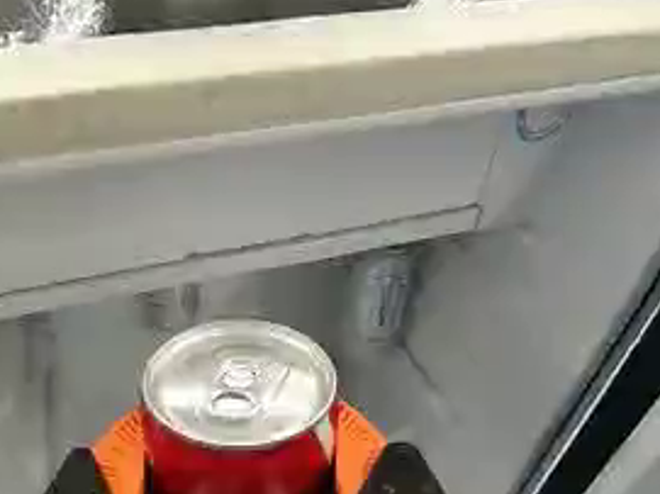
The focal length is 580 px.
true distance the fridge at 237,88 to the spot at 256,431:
12.4 cm
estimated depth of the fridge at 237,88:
21.3 cm
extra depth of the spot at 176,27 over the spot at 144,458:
8.8 cm
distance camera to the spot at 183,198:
31.7 cm
